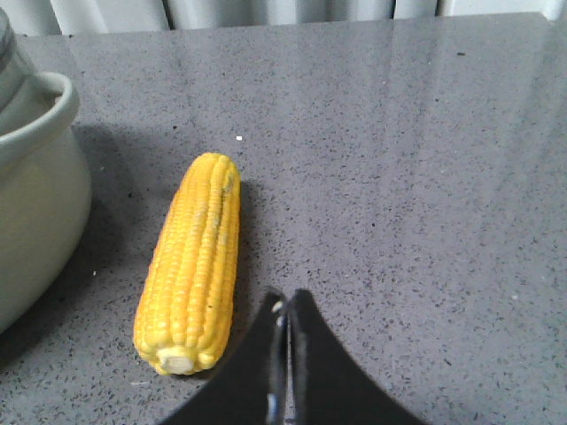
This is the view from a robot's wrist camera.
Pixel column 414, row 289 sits 10.6 inches from the camera.
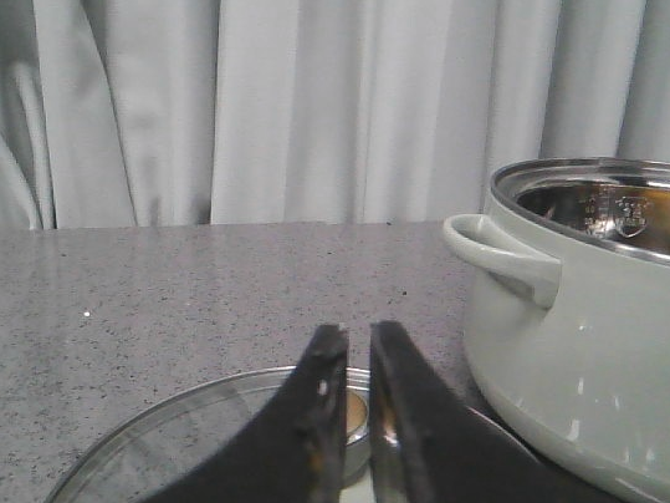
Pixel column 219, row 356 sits 16.9 inches from the camera.
